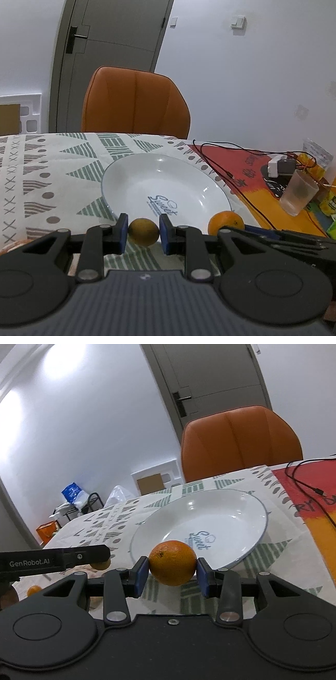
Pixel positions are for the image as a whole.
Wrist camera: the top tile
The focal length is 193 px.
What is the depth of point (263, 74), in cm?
71.8
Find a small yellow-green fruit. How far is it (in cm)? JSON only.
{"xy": [143, 231], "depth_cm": 12.6}
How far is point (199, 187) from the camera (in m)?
0.341
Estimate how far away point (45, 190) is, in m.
0.263
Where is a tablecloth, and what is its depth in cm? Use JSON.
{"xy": [17, 176], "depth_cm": 26.9}
